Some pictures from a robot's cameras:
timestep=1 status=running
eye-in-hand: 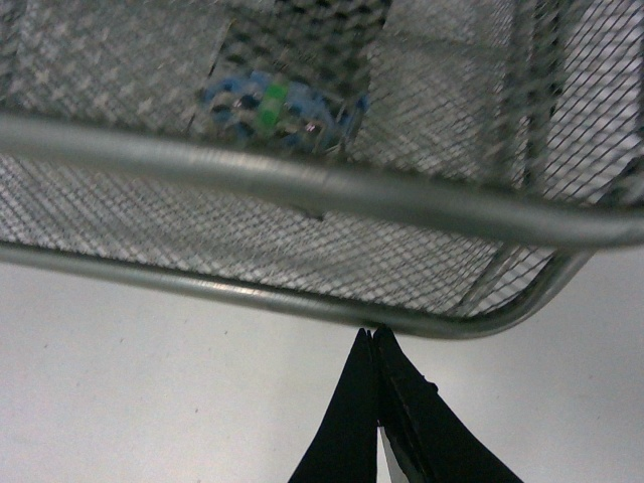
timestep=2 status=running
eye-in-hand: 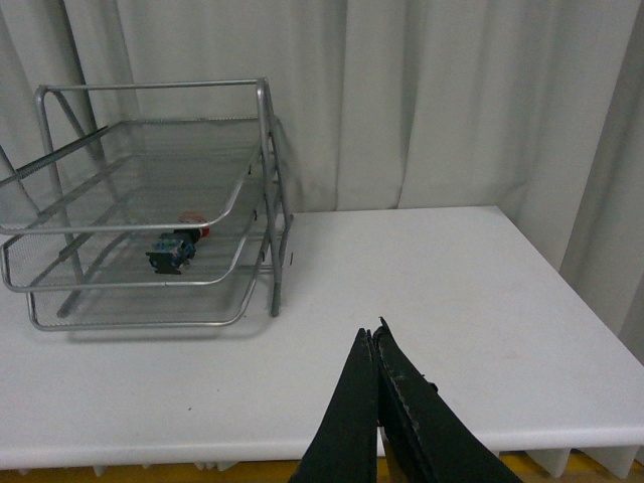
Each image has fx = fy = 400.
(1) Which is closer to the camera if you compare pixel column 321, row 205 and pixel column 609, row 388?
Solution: pixel column 609, row 388
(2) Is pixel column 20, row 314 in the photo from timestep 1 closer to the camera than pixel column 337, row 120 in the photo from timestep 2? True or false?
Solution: true
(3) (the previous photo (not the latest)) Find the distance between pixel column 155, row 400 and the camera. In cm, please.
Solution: 20.1 cm
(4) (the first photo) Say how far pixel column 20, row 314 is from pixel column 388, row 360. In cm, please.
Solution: 21.8 cm
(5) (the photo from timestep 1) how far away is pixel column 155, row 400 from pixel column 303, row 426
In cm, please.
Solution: 7.6 cm
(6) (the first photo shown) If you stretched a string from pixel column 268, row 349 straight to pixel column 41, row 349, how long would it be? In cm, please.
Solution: 12.1 cm
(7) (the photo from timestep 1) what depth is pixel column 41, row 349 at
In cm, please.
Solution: 20.9 cm
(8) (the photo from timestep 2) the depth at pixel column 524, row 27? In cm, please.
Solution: 58.1 cm
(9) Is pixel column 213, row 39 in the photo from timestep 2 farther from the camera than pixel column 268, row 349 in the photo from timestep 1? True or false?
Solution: true
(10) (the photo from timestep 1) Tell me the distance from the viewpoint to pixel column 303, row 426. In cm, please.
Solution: 19.5 cm
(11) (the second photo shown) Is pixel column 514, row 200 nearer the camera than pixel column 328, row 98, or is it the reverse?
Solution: pixel column 328, row 98
